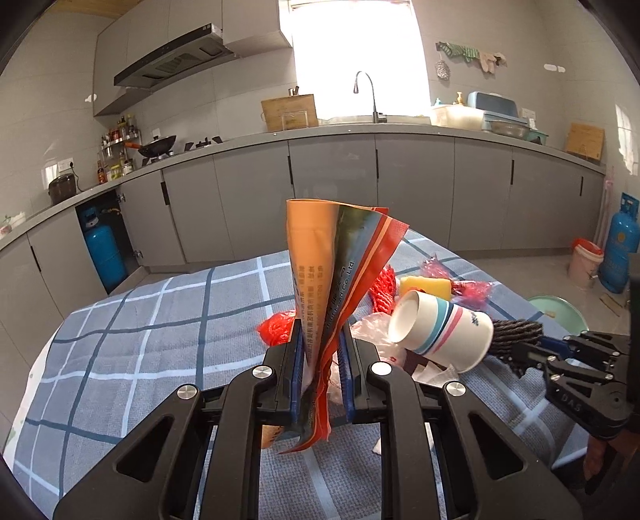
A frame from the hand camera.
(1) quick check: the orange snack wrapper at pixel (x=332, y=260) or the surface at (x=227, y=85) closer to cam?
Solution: Pretty sure it's the orange snack wrapper at pixel (x=332, y=260).
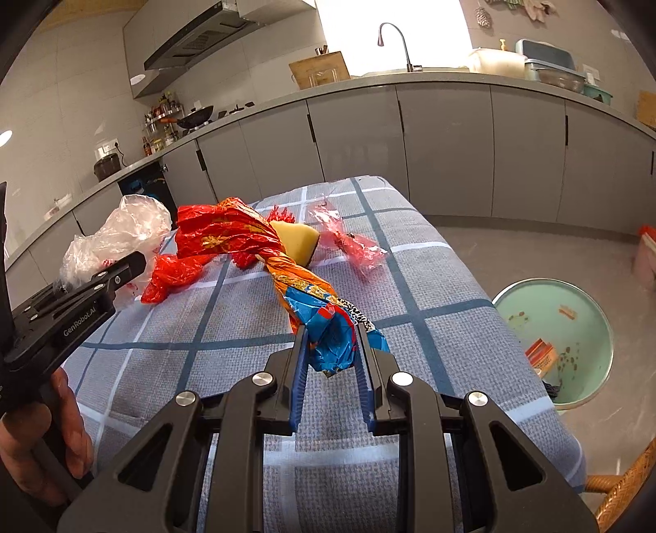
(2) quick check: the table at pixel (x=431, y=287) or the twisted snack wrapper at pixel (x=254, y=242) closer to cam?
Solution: Pretty sure it's the twisted snack wrapper.
